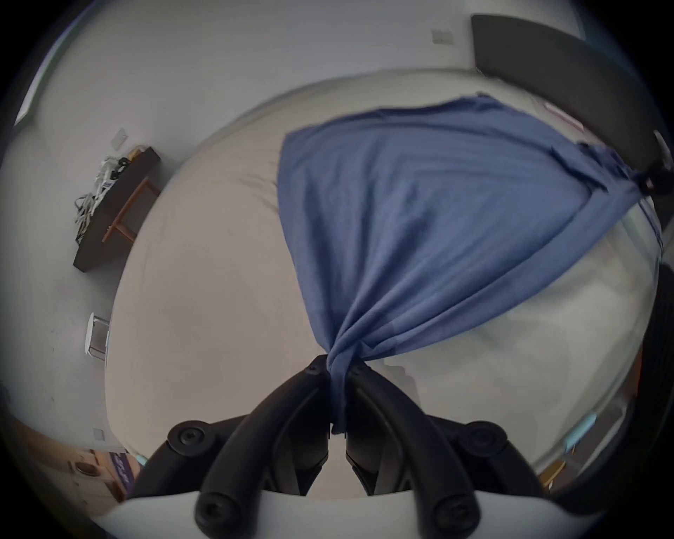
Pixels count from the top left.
Distance of the spot at (207,247) relative to the spot at (250,342)?
A) 17.6 cm B) 12.5 cm
-> A
closer one? the spot at (266,251) / the spot at (265,115)
A) the spot at (265,115) B) the spot at (266,251)
-> B
From where this photo was taken, how far away is the spot at (246,248)?
A) 23.3 cm B) 10.9 cm
-> A
Estimate how far from the lens the spot at (207,247) is.
A) 26.2 cm B) 50.0 cm
-> A
Which is nearer to the camera, would you say: the spot at (274,108) or the spot at (240,166)?
A) the spot at (240,166) B) the spot at (274,108)
-> A
the spot at (250,342) further than 40 cm from cam
A) Yes B) No
-> B
